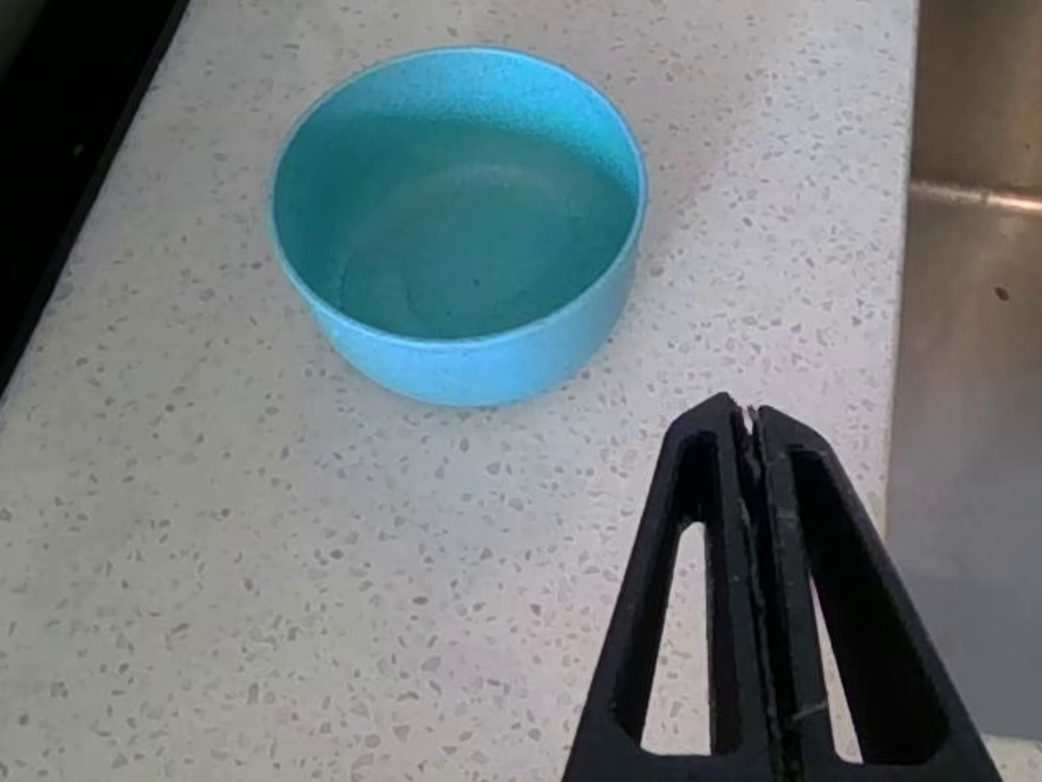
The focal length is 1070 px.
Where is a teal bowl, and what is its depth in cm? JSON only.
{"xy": [463, 181], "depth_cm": 35.0}
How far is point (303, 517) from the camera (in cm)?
31.5
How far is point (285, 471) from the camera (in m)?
0.322
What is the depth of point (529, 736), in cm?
28.6
